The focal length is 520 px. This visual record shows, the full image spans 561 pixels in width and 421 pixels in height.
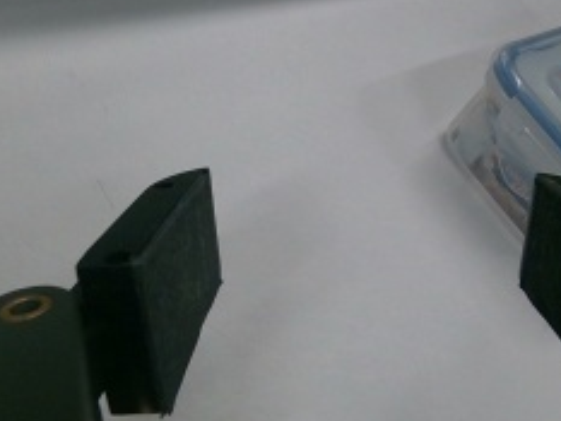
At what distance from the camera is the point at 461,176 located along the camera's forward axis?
0.755 feet

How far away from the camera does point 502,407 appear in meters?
0.173

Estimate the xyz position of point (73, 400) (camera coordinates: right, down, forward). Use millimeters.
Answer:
(-22, 20, 57)

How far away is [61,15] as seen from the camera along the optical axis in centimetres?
19.7

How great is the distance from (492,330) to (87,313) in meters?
0.159

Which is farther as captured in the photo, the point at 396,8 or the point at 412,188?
the point at 396,8

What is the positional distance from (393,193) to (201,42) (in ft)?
0.324

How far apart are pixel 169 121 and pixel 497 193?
0.466 feet

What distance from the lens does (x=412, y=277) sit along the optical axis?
19.0 cm

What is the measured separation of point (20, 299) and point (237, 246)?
0.098 metres

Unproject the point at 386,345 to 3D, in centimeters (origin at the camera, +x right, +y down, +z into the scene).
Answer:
(3.5, 4.5, 17.0)

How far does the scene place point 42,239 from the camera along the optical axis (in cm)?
15.1

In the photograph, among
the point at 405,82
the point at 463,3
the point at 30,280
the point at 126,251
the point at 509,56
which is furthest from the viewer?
the point at 463,3

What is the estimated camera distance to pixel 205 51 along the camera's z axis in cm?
21.4

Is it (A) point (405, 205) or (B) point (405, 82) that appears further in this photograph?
(B) point (405, 82)

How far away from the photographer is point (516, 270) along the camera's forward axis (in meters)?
0.211

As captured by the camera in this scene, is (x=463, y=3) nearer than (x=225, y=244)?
No

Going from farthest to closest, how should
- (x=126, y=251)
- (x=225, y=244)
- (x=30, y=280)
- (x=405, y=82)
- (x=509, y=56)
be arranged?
(x=405, y=82)
(x=509, y=56)
(x=225, y=244)
(x=30, y=280)
(x=126, y=251)

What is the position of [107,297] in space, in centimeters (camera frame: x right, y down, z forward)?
(-2.4, 1.2, 7.5)

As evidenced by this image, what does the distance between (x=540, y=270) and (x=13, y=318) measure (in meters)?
0.092

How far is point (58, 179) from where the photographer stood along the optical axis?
163 millimetres

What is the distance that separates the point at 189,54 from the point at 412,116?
0.103 meters

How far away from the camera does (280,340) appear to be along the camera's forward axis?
0.522 ft
